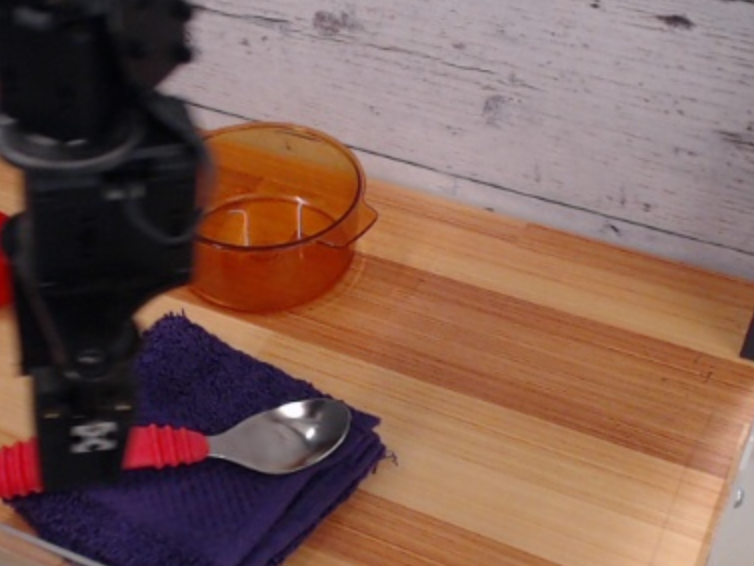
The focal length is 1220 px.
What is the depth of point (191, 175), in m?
0.326
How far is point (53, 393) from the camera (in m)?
0.328
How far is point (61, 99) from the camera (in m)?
0.303
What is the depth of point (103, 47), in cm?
29.7
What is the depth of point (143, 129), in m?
0.324
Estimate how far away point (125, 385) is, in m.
0.333
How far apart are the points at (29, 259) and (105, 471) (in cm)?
6.8
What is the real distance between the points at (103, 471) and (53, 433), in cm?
3.3
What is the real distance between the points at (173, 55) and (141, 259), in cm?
5.7
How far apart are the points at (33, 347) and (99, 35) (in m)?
0.138
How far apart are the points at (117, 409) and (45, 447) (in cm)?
2.4
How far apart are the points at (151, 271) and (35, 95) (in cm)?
6.2
